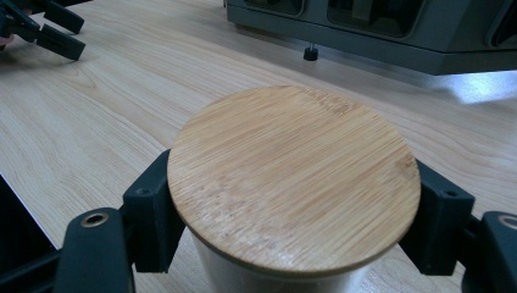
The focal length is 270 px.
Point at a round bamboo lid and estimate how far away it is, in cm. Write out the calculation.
Position in the image: (295, 178)
Opposite edges: (168, 181), (418, 181)
Size in pixels = 418 - 168 = 250 px
True size ~ 6.6 cm
Depth = focal length * true size / size in pixels = 270 * 6.6 / 250 = 7.1 cm
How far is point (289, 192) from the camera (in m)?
0.067
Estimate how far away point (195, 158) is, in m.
0.075
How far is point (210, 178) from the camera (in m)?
0.070
